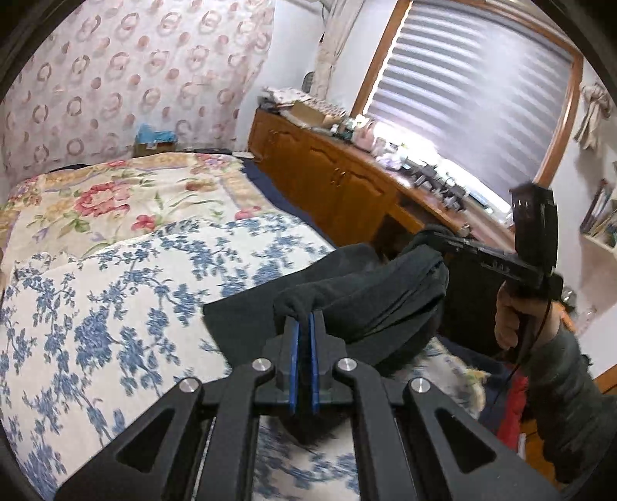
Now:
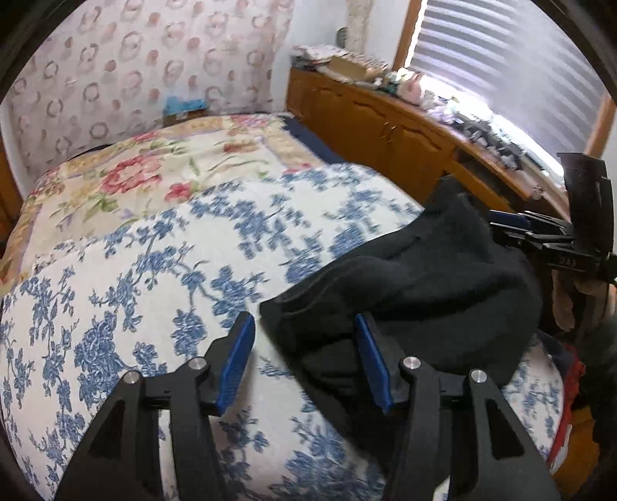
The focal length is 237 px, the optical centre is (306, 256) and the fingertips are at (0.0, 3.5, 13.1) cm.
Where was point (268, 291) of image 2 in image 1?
[209, 300]
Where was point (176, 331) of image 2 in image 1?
[149, 320]
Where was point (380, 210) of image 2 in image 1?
[297, 251]
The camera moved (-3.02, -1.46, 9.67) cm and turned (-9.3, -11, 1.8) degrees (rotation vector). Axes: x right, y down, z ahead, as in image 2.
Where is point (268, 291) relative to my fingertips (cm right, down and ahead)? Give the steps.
Same point in image 1: (209, 300)
Lens distortion: too large to triangulate
Estimated depth ≈ 16.6 cm
Right of the camera = (x - centre x) × depth / focal length = (268 - 306) × 16.6 / 237 = -2.7 cm
Down from the camera = (y - centre y) × depth / focal length = (291 - 256) × 16.6 / 237 = 2.5 cm
From the fingertips = (right, down, depth) - fingertips = (-2.7, 2.5, 16.6) - (0.0, 3.5, 13.1) = (-2.7, -1.0, 3.5) cm
Between the fingers? no
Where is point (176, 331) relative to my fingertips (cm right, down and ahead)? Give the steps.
Same point in image 1: (149, 320)
Lens distortion: too large to triangulate
Estimated depth ≈ 13.4 cm
Right of the camera ≈ -8.6 cm
Down from the camera ≈ 5.0 cm
From the fingertips = (right, down, depth) - fingertips = (-8.6, 5.0, 13.4) - (0.0, 3.5, 13.1) = (-8.6, 1.5, 0.3) cm
Between the fingers? no
